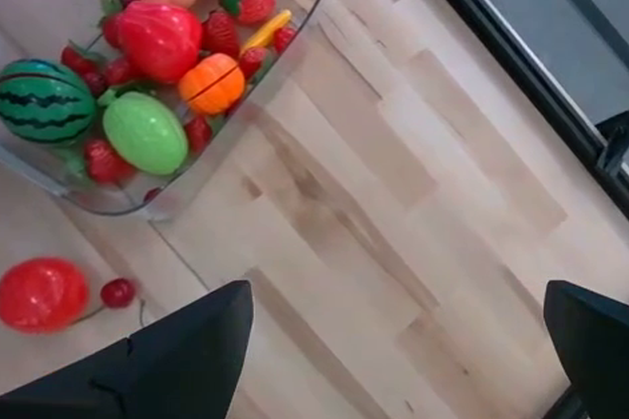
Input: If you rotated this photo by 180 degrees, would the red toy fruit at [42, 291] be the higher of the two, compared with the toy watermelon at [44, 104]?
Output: yes
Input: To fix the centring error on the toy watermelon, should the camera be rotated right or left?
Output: left
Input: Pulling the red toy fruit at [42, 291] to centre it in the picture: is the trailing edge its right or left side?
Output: left
